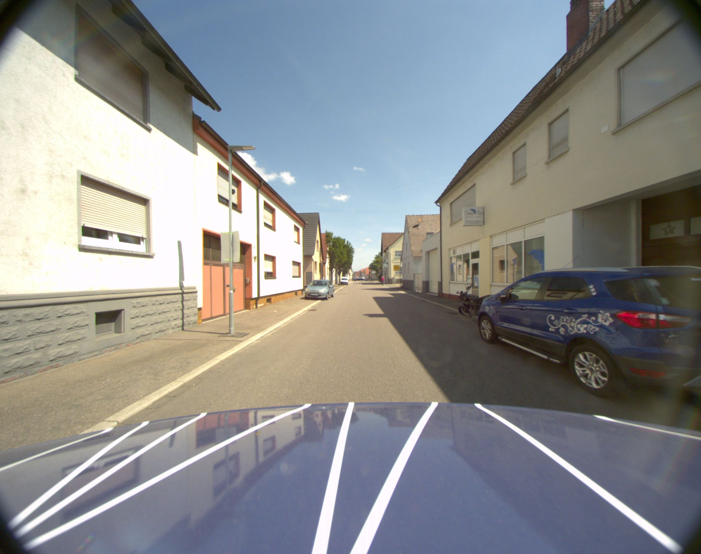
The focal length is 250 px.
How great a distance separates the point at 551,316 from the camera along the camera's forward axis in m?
3.82

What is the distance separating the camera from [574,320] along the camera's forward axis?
135 inches

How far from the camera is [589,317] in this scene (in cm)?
321

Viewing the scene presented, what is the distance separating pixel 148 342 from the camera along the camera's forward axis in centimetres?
592

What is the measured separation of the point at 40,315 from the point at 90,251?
4.84ft

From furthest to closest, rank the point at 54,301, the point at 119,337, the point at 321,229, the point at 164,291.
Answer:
the point at 321,229, the point at 164,291, the point at 119,337, the point at 54,301

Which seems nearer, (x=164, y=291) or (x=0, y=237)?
(x=0, y=237)

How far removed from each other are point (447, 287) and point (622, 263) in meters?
9.94

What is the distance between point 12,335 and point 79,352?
994 mm

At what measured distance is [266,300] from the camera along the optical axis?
44.6 feet

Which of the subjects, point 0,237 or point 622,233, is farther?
point 622,233

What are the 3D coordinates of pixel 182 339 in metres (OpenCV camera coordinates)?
(-4.59, 1.61, 6.68)

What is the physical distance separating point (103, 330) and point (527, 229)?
12.4 meters

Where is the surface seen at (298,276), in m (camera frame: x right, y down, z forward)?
(-4.49, -0.30, 20.77)

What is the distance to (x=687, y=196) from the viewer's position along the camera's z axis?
5.88m

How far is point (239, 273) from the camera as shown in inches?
438

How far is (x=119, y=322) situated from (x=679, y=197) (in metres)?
13.3

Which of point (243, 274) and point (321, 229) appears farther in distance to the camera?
point (321, 229)

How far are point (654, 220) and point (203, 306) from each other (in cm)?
1354

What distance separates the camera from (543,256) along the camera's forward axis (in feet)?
26.7

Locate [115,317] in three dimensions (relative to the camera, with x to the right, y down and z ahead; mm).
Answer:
(-4948, 792, 5145)

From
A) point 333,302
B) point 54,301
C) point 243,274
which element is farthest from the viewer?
point 333,302

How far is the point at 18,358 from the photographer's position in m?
3.68
